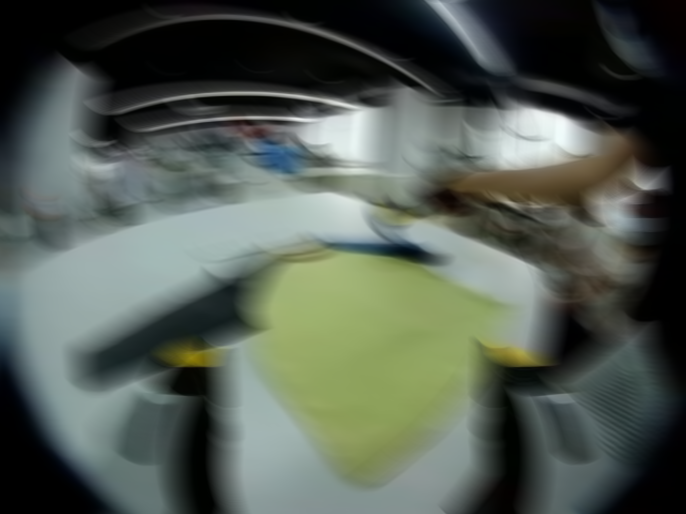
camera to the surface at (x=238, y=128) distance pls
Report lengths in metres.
Roughly 4.79 m
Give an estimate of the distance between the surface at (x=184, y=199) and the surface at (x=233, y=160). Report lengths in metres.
Roughly 0.65 m
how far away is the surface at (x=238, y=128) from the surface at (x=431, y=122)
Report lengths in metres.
Roughly 4.83 m
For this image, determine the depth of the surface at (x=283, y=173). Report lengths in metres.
Roughly 2.37 m
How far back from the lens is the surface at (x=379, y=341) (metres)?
Roughly 0.27 m
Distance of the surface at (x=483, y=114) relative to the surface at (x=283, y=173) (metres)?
Roughly 2.16 m
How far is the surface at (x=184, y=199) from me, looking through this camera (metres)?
Roughly 1.73 m
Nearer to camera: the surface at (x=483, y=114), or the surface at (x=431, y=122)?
The surface at (x=483, y=114)
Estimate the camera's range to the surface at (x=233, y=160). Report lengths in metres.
Roughly 1.99 m
